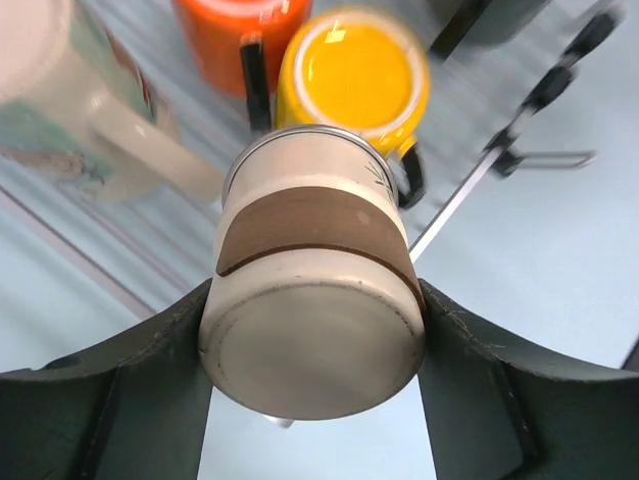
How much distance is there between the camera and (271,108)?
259mm

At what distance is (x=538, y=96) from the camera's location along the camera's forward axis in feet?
0.904

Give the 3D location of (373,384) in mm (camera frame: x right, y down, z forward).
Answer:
(17, 44, 122)

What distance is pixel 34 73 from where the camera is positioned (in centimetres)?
14.3

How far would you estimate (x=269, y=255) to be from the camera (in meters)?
0.107

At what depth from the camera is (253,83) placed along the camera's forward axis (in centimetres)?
22.8

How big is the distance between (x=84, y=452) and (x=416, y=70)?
217 millimetres

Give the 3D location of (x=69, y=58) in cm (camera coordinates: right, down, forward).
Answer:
(-9.4, -6.8, 15.0)

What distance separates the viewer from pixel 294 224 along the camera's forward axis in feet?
0.370

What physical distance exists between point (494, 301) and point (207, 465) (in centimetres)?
27.2

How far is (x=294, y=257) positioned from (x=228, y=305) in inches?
0.84

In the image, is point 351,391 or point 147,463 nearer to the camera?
point 147,463

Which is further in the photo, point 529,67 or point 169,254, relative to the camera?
point 529,67

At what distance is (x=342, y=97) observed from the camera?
0.212m

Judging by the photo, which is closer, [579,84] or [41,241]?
[41,241]

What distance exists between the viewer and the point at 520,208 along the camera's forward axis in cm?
35.3

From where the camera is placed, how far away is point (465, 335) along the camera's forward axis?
8.8 centimetres

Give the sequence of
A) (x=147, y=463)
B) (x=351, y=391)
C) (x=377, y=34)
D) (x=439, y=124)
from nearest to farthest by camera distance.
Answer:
(x=147, y=463) < (x=351, y=391) < (x=377, y=34) < (x=439, y=124)

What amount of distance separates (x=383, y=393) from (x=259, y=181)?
0.081 metres

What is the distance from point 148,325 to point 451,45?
0.264 meters

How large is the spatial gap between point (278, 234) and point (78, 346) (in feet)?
0.893

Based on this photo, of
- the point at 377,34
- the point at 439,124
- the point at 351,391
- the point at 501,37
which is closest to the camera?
the point at 351,391

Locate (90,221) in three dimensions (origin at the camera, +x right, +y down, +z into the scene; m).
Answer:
(-0.179, -0.015, 0.310)
